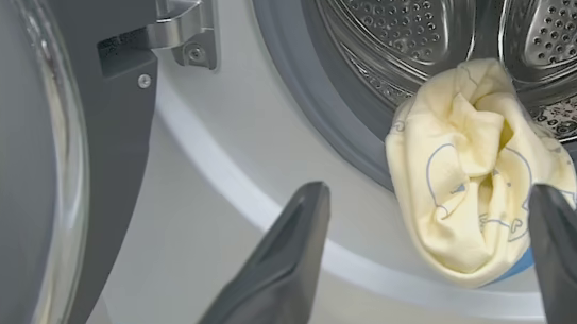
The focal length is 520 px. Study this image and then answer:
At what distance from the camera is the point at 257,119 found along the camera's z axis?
34.1 cm

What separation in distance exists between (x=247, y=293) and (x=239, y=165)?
10.92 inches

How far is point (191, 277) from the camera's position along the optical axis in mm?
421

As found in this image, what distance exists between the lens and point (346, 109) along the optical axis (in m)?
0.320

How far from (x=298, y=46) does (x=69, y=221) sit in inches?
6.38

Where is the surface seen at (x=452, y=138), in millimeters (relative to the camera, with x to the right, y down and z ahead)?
(96, -13, 301)

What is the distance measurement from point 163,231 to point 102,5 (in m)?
0.192

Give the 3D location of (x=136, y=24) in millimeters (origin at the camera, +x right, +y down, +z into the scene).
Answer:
(-69, -64, 266)

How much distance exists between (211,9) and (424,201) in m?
0.160

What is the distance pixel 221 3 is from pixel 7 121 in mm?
138

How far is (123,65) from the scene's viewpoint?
0.273 m

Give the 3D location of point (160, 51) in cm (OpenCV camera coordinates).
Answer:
(-7.1, -6.4, 32.5)

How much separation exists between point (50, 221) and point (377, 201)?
0.214 m

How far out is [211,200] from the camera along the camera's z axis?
0.368 meters

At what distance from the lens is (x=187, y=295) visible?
17.12 inches

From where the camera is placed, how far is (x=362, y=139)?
32.9cm

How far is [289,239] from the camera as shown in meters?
0.098

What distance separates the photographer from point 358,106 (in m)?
0.328

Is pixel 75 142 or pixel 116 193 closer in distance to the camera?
pixel 75 142
